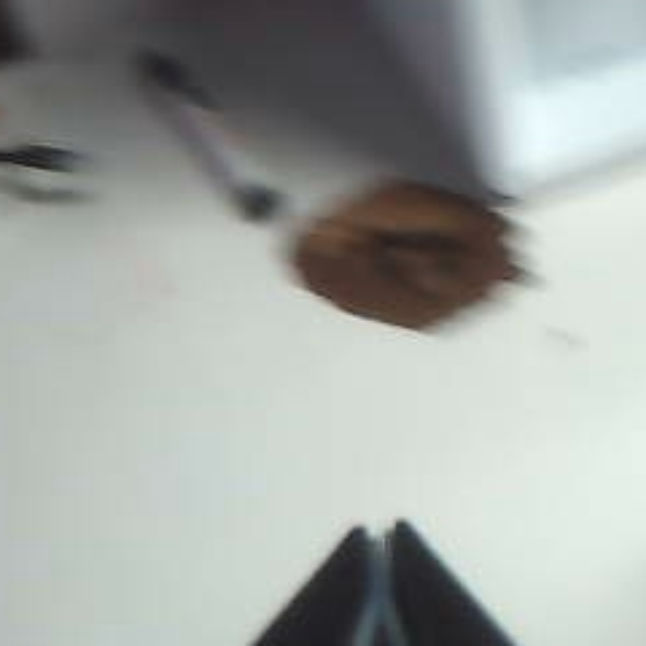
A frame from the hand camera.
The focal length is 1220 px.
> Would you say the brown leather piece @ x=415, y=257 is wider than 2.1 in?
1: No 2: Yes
2
